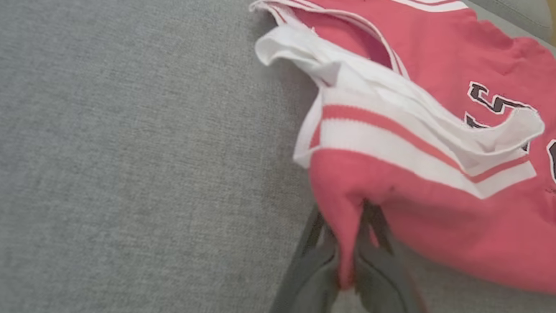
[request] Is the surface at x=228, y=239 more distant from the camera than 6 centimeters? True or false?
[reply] True
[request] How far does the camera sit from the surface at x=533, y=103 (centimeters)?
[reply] 25.1 centimeters
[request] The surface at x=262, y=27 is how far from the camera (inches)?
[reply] 8.3 inches
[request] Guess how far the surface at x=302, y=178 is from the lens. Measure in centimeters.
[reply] 16.5 centimeters
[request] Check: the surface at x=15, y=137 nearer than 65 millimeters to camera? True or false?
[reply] False
